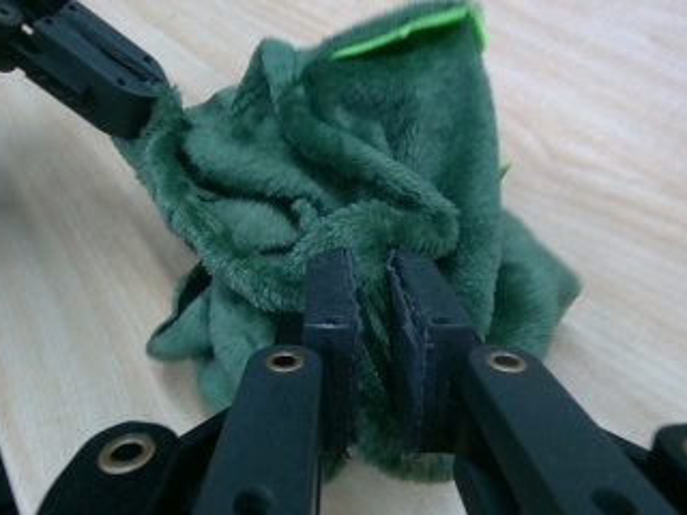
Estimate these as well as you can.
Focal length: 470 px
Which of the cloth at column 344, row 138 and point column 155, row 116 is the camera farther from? point column 155, row 116
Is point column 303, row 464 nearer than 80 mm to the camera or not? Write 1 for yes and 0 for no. 1
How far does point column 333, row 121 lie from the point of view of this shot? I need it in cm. about 12.2 cm
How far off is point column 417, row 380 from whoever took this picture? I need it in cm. about 7.5 cm
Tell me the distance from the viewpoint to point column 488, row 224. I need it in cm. about 10.4 cm
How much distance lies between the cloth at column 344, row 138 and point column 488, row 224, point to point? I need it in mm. about 39 mm
